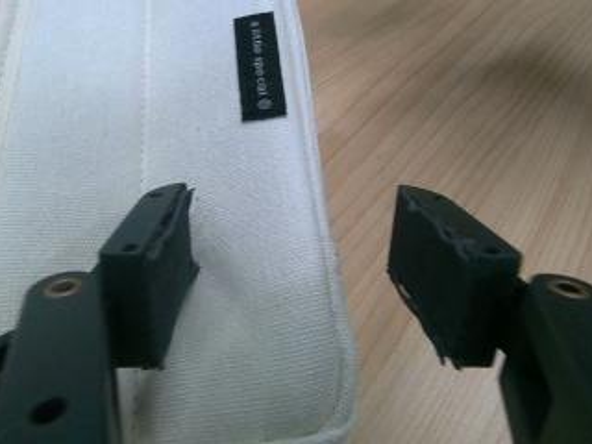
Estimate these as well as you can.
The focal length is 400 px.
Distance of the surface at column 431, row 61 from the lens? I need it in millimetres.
It's roughly 228 millimetres from the lens.

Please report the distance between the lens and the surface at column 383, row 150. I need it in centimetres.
I'd say 18.8 centimetres.

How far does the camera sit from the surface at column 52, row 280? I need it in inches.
Roughly 2.8 inches.

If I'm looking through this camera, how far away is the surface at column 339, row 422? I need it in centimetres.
It's roughly 8.2 centimetres from the lens.

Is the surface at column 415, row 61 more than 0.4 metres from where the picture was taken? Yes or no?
No

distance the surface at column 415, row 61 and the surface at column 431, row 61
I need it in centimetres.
About 1.1 centimetres, straight-line.

